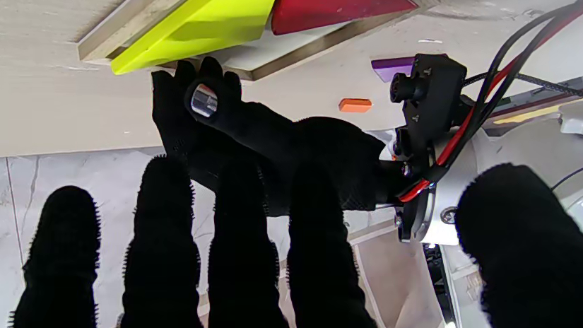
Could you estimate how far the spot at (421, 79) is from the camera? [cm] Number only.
23.0

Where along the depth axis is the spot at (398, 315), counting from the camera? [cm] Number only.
108.3

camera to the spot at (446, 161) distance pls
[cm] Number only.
22.4

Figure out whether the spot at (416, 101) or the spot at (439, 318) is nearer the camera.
spot at (416, 101)

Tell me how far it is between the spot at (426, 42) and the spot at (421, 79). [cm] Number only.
16.4

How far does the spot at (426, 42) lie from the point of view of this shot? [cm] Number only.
37.2

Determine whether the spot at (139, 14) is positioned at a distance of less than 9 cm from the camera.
no

